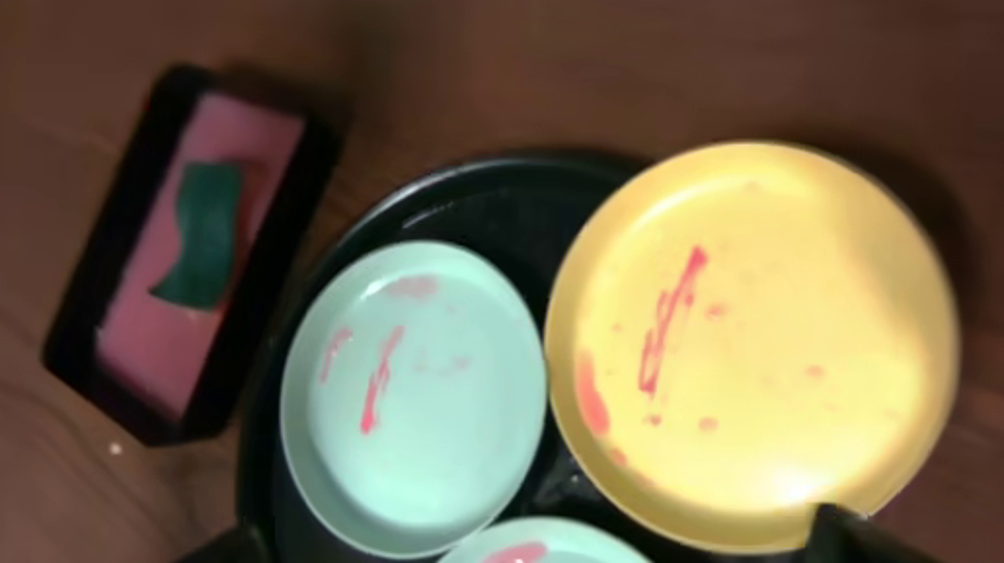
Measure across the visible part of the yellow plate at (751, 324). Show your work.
Actual size ≈ 18.2 cm
Opposite edges: (564, 433), (936, 257)
Size in the image = √((936 − 564)² + (433 − 257)²) = 412 px
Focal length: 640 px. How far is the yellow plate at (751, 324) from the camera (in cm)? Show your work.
Distance from the camera = focal length × actual size ÷ size in the image = 640 × 18.2 ÷ 412 = 28.3 cm
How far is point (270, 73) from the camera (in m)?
0.51
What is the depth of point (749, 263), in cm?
29.4
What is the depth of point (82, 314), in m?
0.51
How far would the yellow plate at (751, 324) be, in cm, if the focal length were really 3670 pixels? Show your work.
Distance from the camera = focal length × actual size ÷ size in the image = 3670 × 18.2 ÷ 412 = 162.1 cm
